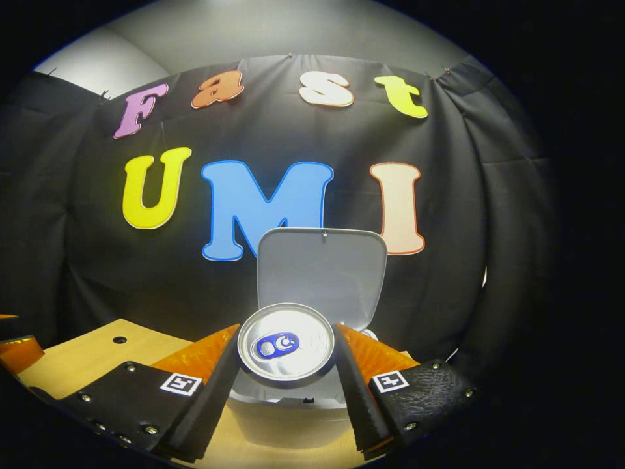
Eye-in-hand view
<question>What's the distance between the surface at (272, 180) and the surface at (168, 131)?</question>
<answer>439 millimeters</answer>
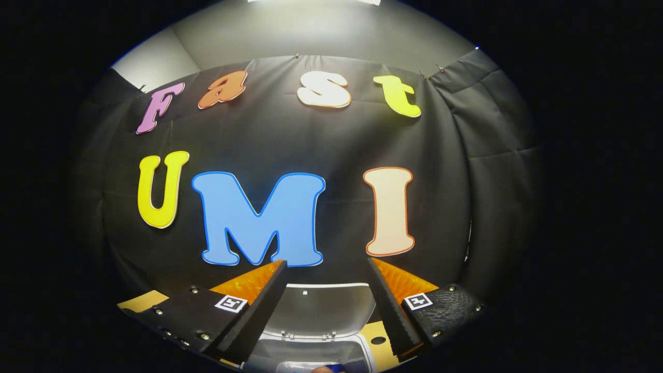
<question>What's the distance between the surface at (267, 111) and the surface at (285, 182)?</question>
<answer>275 millimeters</answer>
